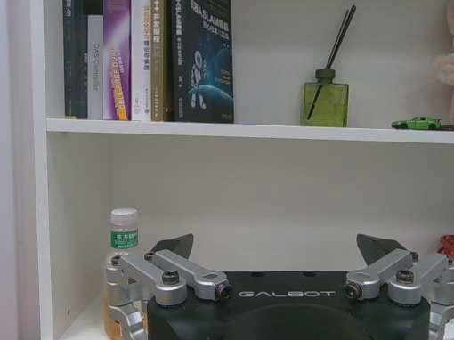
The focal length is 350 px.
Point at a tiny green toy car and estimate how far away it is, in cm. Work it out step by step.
Position in the image: (417, 123)
Opposite edges: (391, 123), (441, 123)
Size in pixels = 441 - 391 = 50 px
Actual size ~ 8.4 cm
Distance = focal length * actual size / size in pixels = 350 * 8.4 / 50 = 58.8 cm
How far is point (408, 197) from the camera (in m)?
0.772
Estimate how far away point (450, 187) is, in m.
0.773
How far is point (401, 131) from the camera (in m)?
0.518
